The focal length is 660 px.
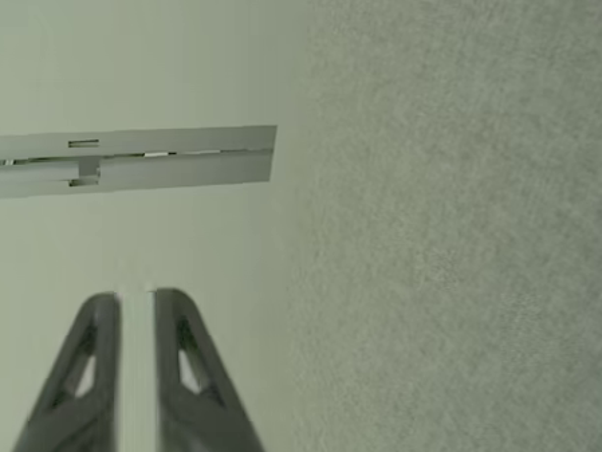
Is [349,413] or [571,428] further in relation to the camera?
[349,413]

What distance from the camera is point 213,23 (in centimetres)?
72.4

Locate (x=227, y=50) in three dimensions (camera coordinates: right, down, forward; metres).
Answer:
(-0.080, -0.192, 0.742)

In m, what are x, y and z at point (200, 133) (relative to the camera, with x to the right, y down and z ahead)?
(-0.115, -0.108, 0.779)

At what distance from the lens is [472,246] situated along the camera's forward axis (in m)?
0.224

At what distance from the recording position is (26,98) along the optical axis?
2.274ft

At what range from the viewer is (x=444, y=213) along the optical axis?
23.7cm

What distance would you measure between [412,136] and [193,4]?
20.28 inches

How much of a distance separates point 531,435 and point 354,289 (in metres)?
0.112

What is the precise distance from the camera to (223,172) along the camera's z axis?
0.811 meters

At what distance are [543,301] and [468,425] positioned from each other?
5.4cm

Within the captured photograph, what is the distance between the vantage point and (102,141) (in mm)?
745

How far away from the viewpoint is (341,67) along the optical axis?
0.316m

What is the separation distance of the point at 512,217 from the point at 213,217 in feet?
2.128

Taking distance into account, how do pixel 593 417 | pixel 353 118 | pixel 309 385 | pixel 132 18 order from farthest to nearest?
pixel 132 18
pixel 309 385
pixel 353 118
pixel 593 417

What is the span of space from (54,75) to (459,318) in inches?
23.21

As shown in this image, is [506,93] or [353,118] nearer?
[506,93]

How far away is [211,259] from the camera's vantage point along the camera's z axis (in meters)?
0.864

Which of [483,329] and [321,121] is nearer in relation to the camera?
[483,329]

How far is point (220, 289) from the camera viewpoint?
34.96 inches

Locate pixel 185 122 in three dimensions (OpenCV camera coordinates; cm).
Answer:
(-13.0, -11.9, 76.8)

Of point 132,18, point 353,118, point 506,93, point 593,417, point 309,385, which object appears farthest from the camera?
point 132,18

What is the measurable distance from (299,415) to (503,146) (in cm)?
21.5
